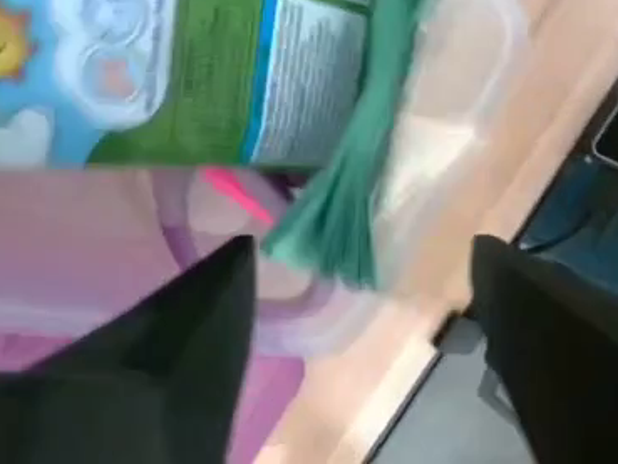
Determine how far the end effector tips are from the green-blue packet at 196,12.
0.057 m

